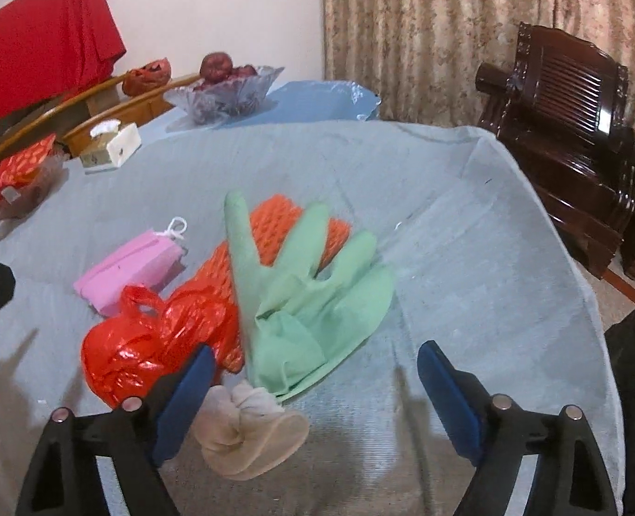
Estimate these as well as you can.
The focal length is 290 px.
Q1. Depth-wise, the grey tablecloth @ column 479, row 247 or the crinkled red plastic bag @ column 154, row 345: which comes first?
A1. The crinkled red plastic bag is closest.

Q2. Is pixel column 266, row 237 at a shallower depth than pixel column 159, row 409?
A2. Nope.

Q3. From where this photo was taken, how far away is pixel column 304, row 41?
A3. 70.5 in.

